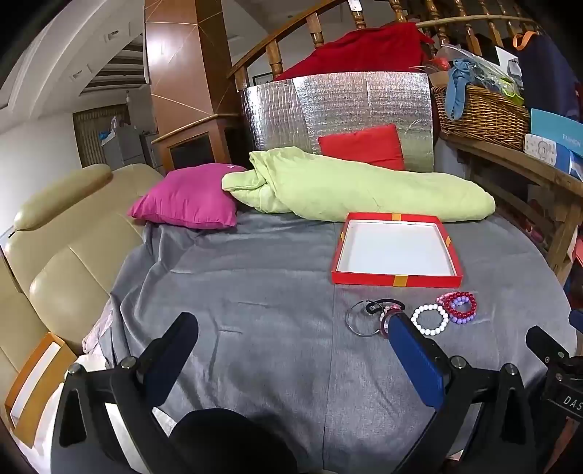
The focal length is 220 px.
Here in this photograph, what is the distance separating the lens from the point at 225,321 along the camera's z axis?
398 mm

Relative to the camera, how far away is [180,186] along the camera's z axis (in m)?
0.692

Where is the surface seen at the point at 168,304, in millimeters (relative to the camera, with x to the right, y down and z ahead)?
(-297, 131, 471)

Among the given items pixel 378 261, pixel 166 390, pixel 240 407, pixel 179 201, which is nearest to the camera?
pixel 166 390

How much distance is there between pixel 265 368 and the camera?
1.014 ft

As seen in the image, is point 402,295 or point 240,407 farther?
point 402,295

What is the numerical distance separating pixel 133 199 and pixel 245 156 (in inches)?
26.66

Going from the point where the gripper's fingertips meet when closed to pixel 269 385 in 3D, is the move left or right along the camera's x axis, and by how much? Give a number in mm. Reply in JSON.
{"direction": "left", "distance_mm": 31}

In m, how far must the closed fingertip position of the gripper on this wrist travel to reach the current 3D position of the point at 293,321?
0.261

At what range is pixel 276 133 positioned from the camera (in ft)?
3.597

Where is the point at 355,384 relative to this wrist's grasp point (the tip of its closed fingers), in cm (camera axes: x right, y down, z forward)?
(8.8, 15.1, 12.9)

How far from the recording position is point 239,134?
1107mm

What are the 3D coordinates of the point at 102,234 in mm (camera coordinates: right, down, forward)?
(-654, -54, 571)

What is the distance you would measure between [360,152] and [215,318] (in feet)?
3.200

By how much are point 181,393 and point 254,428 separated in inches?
6.01

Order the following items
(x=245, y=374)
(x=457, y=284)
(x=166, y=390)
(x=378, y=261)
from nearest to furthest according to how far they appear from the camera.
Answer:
(x=166, y=390) → (x=245, y=374) → (x=457, y=284) → (x=378, y=261)

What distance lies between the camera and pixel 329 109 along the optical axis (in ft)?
3.194

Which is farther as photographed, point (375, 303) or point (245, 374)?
point (375, 303)

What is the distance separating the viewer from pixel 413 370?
76 mm

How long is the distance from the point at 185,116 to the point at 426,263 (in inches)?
47.30

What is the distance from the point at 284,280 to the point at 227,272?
0.153 metres

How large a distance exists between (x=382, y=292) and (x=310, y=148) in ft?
3.141

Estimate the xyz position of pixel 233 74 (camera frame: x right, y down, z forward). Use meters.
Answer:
(-0.334, -1.019, 0.972)

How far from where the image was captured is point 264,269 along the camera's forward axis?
0.523 metres

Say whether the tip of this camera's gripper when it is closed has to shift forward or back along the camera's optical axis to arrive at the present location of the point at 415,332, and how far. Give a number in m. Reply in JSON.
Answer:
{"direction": "back", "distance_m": 0.044}

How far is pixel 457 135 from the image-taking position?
0.637 m
